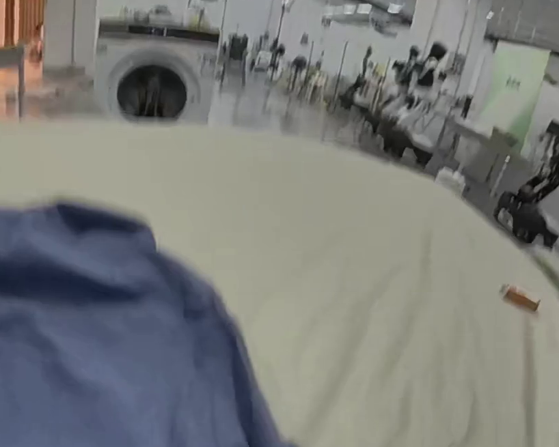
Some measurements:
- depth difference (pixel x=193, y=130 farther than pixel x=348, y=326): 0.468 m
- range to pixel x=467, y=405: 0.284 m
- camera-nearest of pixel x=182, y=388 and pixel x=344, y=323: Pixel x=182, y=388
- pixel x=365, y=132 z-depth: 5.936 m
